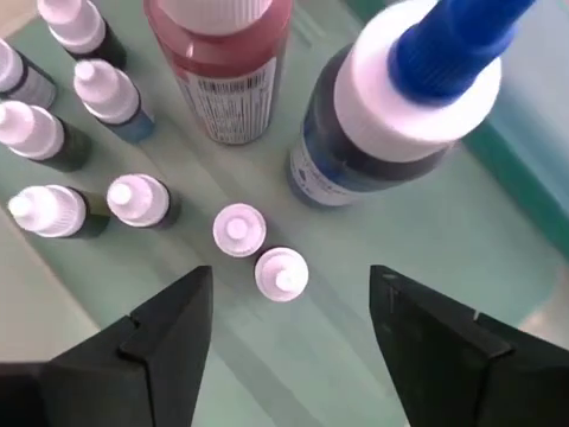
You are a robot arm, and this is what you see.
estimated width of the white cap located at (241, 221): 1.8 centimetres
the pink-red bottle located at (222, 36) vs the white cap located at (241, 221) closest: the pink-red bottle
